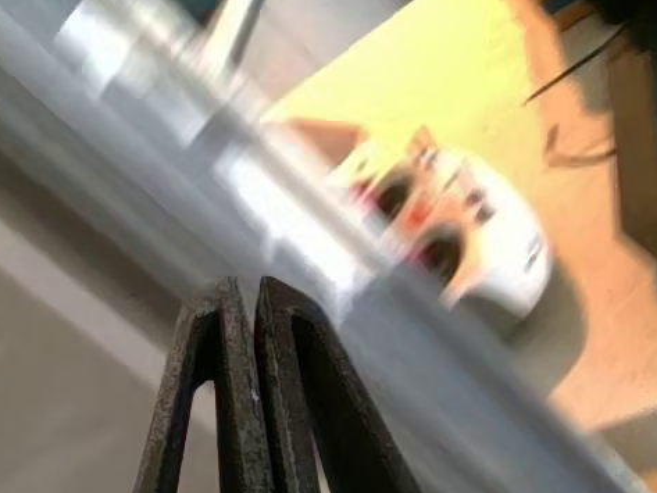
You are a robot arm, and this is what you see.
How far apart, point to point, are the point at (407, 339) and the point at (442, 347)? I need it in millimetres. 21 mm
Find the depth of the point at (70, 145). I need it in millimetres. 252 mm
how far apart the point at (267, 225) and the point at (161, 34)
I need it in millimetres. 69 mm
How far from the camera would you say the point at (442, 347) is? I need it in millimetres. 342 mm
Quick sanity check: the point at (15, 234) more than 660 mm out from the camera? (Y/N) N
